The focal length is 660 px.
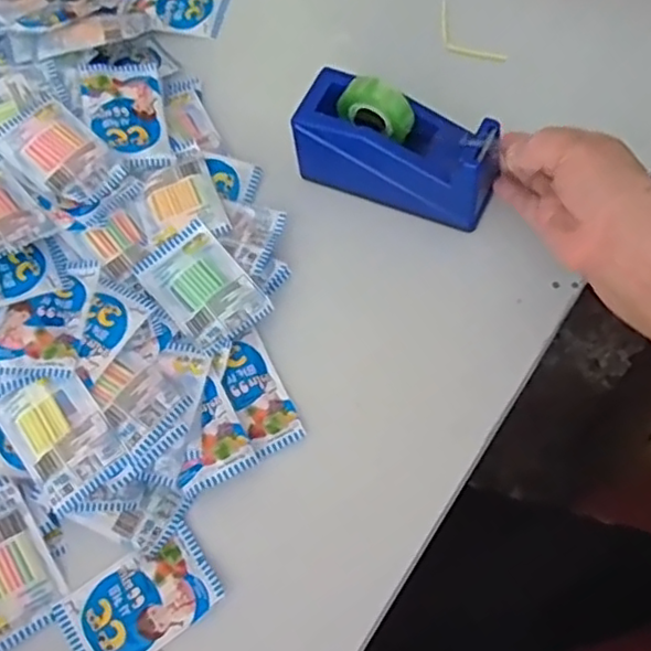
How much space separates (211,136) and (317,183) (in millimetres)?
108

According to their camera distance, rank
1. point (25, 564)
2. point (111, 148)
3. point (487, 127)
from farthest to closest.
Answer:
1. point (111, 148)
2. point (487, 127)
3. point (25, 564)

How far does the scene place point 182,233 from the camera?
51.6 cm

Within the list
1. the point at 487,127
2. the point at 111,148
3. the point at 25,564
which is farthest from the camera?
the point at 111,148

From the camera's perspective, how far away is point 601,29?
0.70 metres

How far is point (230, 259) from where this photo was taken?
1.656 feet

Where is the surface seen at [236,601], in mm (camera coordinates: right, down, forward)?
(-58, 179, 414)

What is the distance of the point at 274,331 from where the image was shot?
49.2 cm

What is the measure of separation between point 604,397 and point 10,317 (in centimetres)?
95.8

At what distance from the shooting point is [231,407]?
0.46 meters

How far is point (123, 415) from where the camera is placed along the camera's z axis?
0.44 meters

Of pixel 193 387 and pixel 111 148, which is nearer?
pixel 193 387

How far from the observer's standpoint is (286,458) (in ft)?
1.52

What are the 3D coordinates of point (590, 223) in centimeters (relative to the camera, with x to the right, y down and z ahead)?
(15.9, -6.0, 41.2)

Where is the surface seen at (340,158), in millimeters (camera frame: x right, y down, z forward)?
(10, -125, 515)

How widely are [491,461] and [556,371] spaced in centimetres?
20.0

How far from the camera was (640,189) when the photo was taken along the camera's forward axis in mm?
399

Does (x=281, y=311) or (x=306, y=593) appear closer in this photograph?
(x=306, y=593)

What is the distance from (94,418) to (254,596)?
0.523 feet

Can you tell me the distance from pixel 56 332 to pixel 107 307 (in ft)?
0.13

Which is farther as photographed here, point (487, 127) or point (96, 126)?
point (96, 126)

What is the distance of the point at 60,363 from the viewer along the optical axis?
450 millimetres

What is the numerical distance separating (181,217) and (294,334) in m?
0.13
